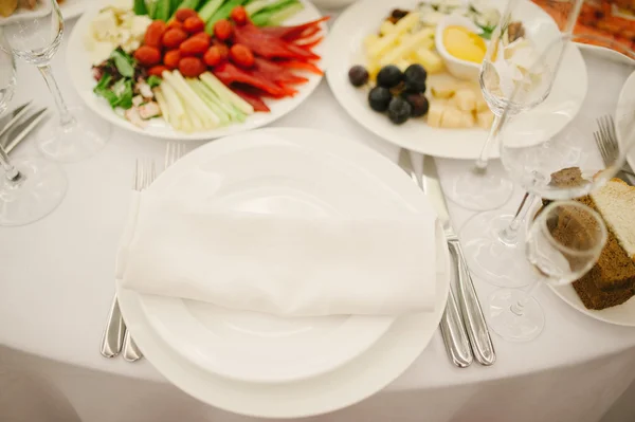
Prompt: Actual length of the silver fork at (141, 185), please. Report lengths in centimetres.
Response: Probably 18.6 cm.

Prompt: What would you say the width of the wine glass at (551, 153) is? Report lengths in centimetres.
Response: 10.1 cm or so.

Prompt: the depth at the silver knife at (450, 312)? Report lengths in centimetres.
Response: It's about 57.3 cm away.

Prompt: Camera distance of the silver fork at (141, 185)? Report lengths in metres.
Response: I'd say 0.652 m.

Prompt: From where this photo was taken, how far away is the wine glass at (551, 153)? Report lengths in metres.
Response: Roughly 0.607 m.

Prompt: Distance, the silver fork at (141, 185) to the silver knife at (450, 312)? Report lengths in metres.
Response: I get 0.301 m.

